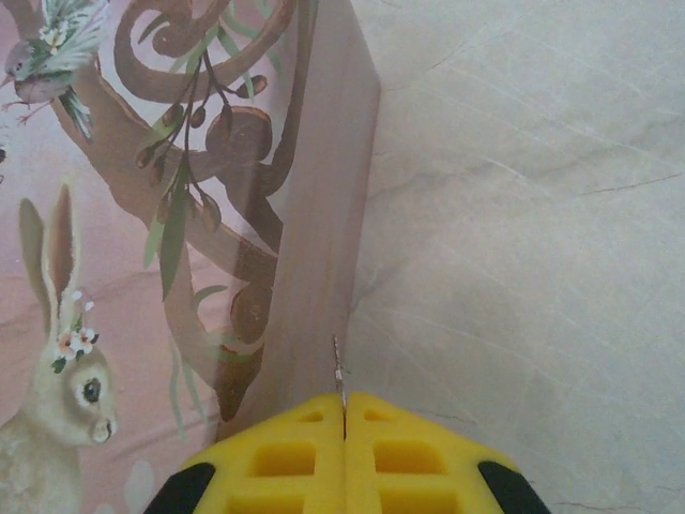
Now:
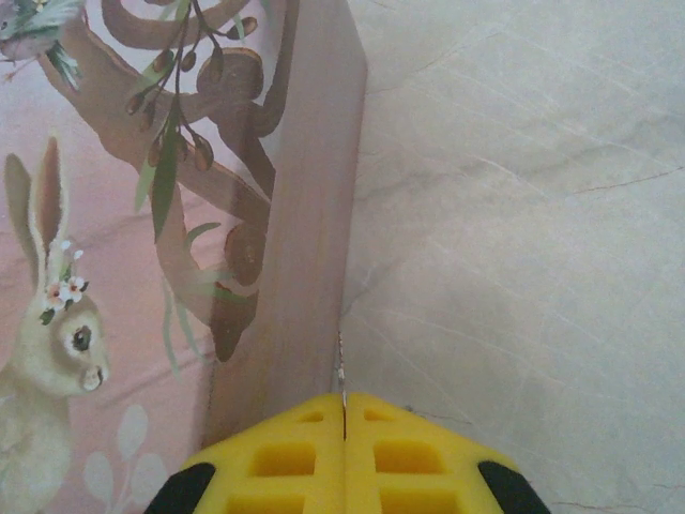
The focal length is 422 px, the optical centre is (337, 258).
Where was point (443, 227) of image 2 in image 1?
[450, 228]
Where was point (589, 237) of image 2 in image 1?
[596, 239]
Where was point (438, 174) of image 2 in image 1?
[445, 174]
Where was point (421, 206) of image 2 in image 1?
[427, 206]
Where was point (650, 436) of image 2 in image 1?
[654, 439]
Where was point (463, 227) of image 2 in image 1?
[470, 228]
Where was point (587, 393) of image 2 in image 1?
[591, 395]
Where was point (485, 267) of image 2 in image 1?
[491, 268]
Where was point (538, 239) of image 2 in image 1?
[545, 240]
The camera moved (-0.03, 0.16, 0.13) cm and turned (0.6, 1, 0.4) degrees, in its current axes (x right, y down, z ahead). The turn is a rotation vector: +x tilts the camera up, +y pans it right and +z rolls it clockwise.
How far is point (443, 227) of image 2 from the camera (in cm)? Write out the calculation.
Same point in image 1: (450, 228)
Lens distortion: small
With the camera's turn undone = (450, 228) rotated by (-0.6, -1, -0.4) degrees = (442, 232)
Disparity in y = 232 - 227 = 5 px, too small to triangulate
Estimated depth: about 14.9 cm
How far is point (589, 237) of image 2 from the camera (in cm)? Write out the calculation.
Same point in image 1: (596, 239)
Lens distortion: small
With the camera's turn undone = (596, 239) rotated by (-0.6, -1, -0.4) degrees = (586, 242)
Disparity in y = 242 - 237 = 5 px, too small to triangulate
Estimated depth: about 13.6 cm
